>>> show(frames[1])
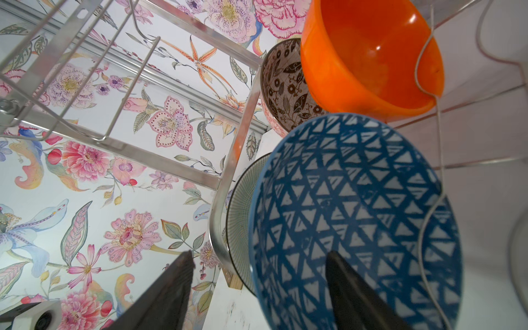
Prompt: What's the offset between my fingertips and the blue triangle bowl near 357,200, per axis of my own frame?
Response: 7.2 centimeters to the right / 0.2 centimeters up / 4.6 centimeters forward

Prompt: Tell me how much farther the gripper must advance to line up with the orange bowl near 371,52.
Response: ~12.7 centimeters

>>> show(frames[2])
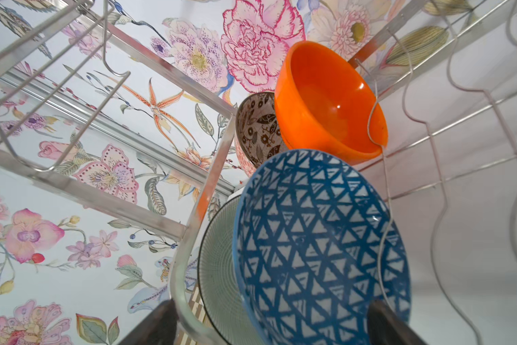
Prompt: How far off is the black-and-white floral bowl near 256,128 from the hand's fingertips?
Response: ~21.8 centimeters

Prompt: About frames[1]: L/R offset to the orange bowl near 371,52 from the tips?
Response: 10.1 centimeters to the right

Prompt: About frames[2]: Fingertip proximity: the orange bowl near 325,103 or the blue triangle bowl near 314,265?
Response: the blue triangle bowl

